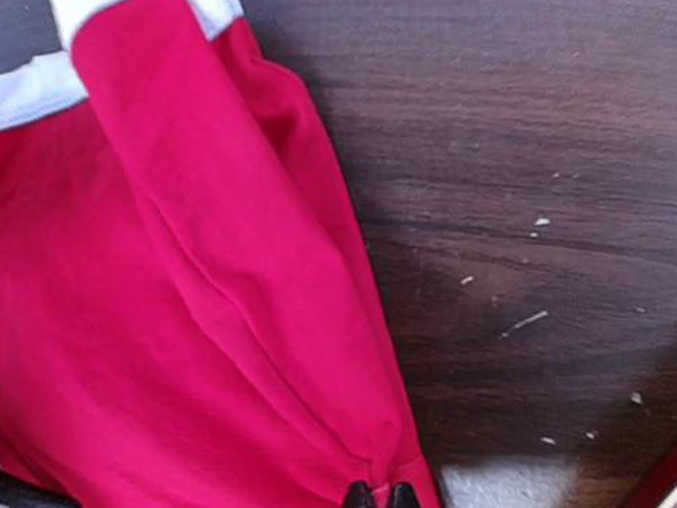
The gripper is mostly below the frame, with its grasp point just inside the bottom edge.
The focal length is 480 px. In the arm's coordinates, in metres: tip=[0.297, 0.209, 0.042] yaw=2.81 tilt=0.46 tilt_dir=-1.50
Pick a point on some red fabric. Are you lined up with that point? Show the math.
Red fabric: at (170, 355)
Where the gripper would land: (397, 463)
Offset right in the image ≈ -0.068 m
Offset up in the image ≈ 0.024 m
Image right, in the arm's axes = (cos(yaw), sin(yaw)) = (cos(2.81), sin(2.81)) = (-0.946, 0.326)
Image up, in the arm's axes = (-sin(yaw), cos(yaw)) = (-0.326, -0.946)
Move = offset right × image right + offset up × image up = -0.068 × (-0.946, 0.326) + 0.024 × (-0.326, -0.946) = (0.057, -0.045) m
New position = tip + move = (0.297, 0.209) + (0.057, -0.045) = (0.354, 0.164) m
Distance to move = √(0.057² + (-0.045)²) = 0.073 m
Lined up (within 0.02 m)? 0.073 ≥ 0.02, so no
